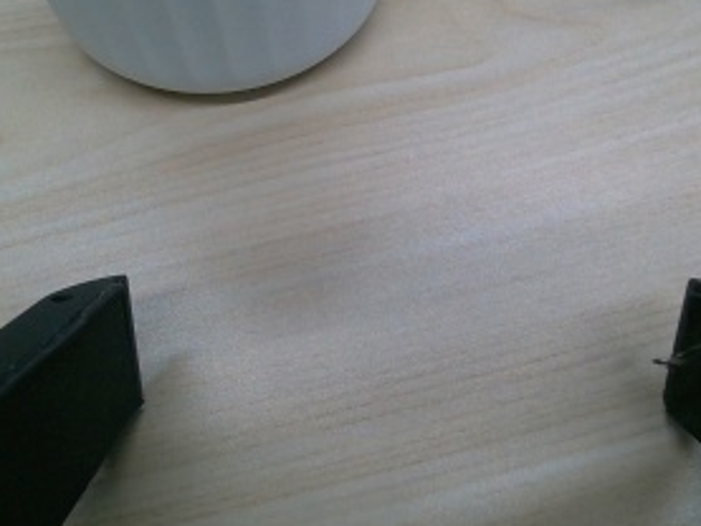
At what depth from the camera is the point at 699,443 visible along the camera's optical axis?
93mm

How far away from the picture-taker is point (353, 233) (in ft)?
0.366

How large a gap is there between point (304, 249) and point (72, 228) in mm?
48

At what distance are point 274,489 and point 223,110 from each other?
3.25 inches

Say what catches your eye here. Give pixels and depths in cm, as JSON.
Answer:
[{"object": "white ribbed vessel", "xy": [206, 26], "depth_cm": 10.7}]

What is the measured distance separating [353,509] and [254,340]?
3.4cm

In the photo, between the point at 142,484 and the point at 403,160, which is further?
the point at 403,160

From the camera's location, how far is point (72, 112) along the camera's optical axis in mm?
125

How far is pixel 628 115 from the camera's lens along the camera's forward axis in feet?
0.409

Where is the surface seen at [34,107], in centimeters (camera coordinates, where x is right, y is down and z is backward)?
(-7.3, -3.6, -12.6)

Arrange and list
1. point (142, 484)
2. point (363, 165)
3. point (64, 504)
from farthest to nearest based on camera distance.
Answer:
point (363, 165), point (142, 484), point (64, 504)

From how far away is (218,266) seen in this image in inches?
4.27

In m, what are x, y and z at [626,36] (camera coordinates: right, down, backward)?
(0.068, -0.056, -0.136)

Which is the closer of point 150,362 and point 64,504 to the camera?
point 64,504

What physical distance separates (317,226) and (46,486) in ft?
0.217

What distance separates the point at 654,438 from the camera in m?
0.094

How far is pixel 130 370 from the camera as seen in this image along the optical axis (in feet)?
0.271

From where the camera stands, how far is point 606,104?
0.413ft
